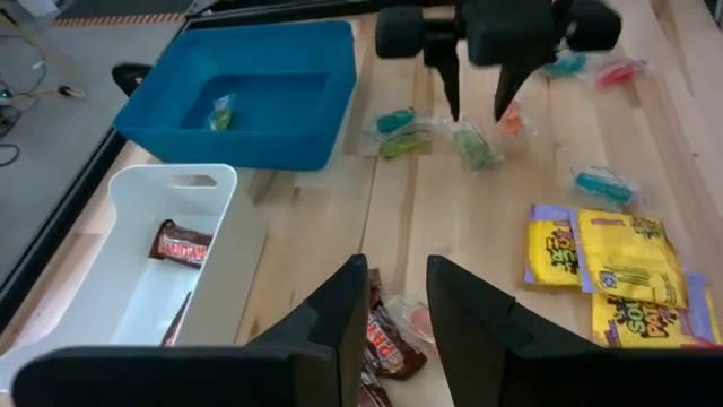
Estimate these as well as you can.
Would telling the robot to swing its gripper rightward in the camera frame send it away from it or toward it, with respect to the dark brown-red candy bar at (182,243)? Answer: away from it
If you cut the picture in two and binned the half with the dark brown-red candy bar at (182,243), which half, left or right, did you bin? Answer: left
